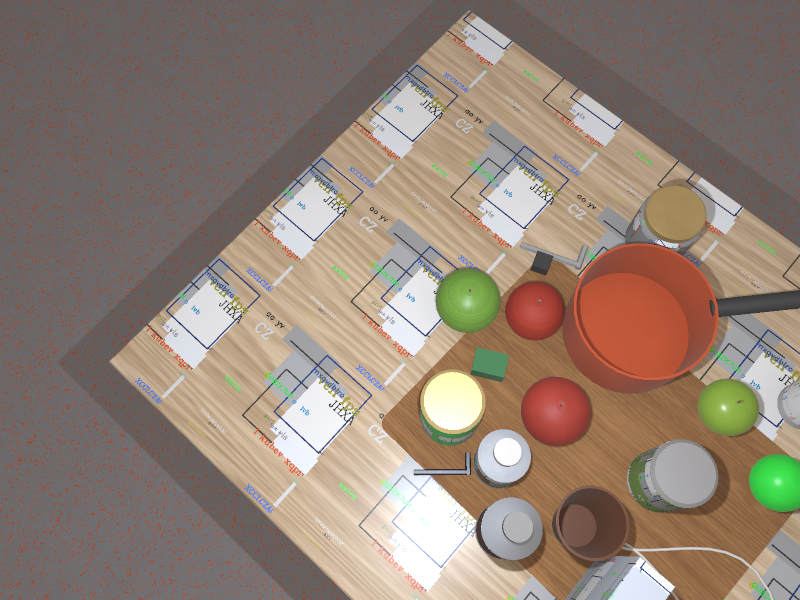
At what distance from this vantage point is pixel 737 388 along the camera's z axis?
93.4cm

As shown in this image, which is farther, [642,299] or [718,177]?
[718,177]

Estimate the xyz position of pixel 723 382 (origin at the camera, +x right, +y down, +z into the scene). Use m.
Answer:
(0.390, 0.099, 0.944)

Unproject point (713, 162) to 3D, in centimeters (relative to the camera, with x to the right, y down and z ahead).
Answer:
(71.6, -31.4, 178.9)

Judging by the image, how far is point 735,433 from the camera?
93.7 centimetres

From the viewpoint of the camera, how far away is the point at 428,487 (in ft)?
3.176

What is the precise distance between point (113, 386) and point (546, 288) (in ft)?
3.498

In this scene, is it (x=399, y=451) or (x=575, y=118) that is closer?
(x=399, y=451)

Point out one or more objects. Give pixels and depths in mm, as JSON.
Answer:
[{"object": "jar", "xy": [668, 219], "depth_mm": 962}, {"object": "block", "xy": [489, 364], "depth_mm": 983}]

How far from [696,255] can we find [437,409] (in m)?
0.434

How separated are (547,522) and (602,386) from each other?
183mm

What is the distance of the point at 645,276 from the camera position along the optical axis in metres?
1.036

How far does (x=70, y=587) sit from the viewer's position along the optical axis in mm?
1542

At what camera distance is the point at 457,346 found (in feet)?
3.345

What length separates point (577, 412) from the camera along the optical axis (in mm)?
917

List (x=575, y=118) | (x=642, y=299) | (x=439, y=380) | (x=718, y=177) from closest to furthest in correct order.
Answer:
1. (x=439, y=380)
2. (x=642, y=299)
3. (x=575, y=118)
4. (x=718, y=177)

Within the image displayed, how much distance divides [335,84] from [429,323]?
3.359ft

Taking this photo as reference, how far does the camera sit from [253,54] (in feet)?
6.257
